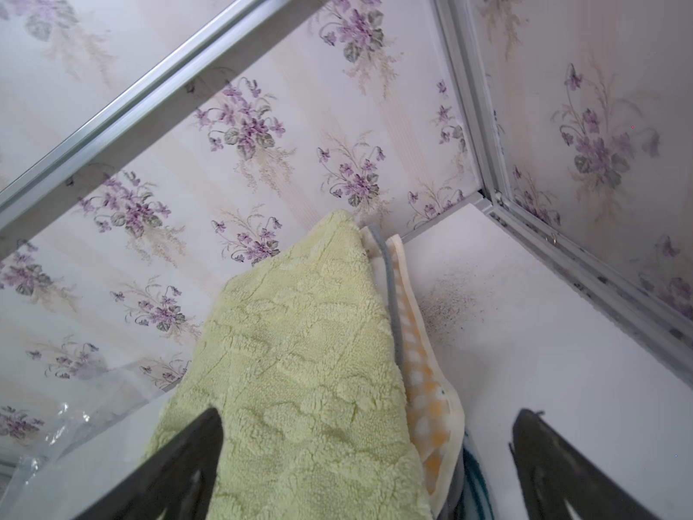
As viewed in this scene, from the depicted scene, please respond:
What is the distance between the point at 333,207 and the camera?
21.07 inches

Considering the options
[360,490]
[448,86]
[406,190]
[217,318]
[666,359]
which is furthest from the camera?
[406,190]

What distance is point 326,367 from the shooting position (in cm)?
26.3

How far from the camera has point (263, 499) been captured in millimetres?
213

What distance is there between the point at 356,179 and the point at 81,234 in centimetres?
46.1

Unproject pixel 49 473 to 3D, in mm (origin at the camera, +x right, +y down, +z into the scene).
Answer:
(-632, 424, 658)

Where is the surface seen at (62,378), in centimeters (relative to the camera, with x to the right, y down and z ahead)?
(-58.4, 22.9, 63.3)

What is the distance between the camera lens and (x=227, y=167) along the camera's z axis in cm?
47.7

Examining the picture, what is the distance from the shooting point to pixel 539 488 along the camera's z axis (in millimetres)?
76

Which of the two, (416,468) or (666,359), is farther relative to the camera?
(666,359)

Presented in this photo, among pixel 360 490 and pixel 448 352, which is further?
pixel 448 352

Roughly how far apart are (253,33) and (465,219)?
404 mm

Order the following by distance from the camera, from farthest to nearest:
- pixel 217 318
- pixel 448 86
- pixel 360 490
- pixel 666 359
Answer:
pixel 448 86
pixel 217 318
pixel 666 359
pixel 360 490

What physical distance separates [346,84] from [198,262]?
388mm

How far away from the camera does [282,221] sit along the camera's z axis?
536 millimetres

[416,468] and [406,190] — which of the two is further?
[406,190]

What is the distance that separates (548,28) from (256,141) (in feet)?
1.283

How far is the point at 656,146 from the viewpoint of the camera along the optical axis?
0.241 meters

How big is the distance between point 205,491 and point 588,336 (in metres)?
0.354

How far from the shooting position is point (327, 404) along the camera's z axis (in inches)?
9.48

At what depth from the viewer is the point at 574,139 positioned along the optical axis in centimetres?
32.3

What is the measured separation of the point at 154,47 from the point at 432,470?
54.6 centimetres

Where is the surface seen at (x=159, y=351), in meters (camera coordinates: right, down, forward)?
(-0.393, 0.181, 0.639)
